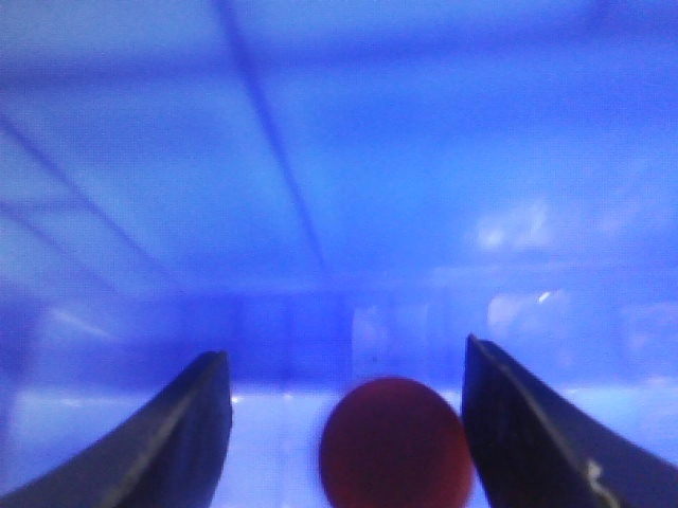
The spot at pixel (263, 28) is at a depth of 10.6 cm.
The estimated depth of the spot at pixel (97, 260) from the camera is 20.1 cm.
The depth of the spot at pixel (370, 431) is 12.7 cm.
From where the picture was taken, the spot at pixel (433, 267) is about 21.0 cm away.
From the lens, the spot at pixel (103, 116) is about 13.0 cm away.
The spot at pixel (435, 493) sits 11.9 cm from the camera.
